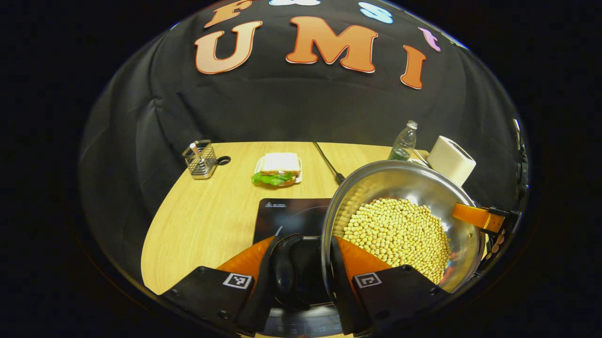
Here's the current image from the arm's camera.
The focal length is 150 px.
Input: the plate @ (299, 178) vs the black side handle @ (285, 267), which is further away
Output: The plate
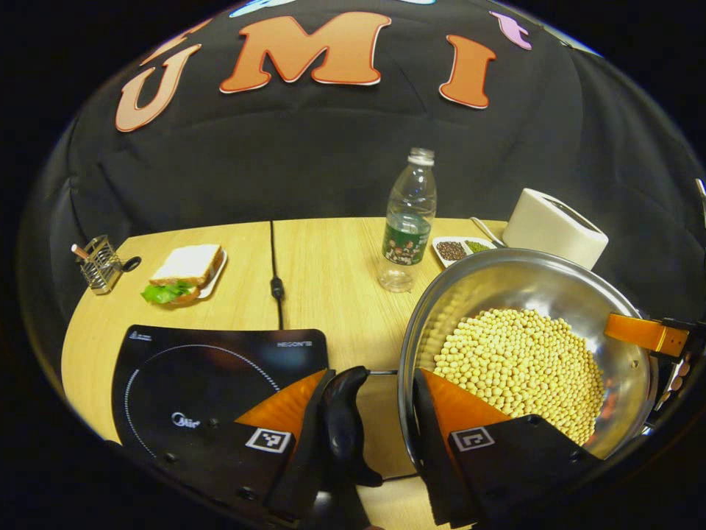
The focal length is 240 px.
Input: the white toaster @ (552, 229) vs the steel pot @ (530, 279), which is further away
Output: The white toaster
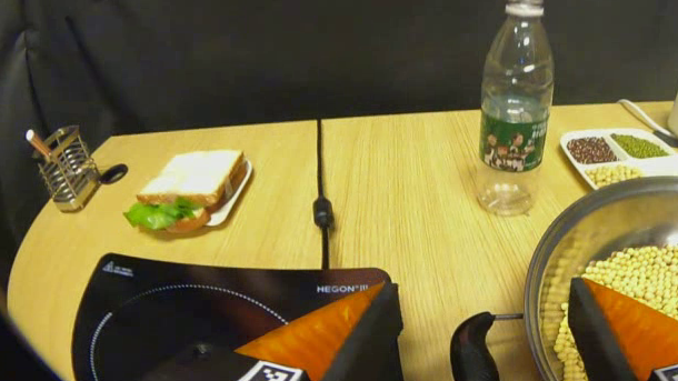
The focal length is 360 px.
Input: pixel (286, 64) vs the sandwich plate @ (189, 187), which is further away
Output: Pixel (286, 64)
